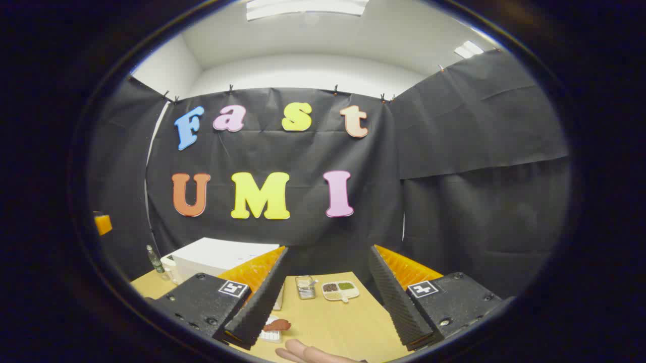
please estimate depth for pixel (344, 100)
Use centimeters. Roughly 103.1 centimeters
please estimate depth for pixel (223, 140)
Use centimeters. Roughly 84.8 centimeters
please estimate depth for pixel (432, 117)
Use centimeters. Roughly 69.5 centimeters
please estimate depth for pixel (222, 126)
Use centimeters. Roughly 84.7 centimeters
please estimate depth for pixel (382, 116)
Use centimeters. Roughly 103.1 centimeters
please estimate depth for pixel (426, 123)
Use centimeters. Roughly 74.0 centimeters
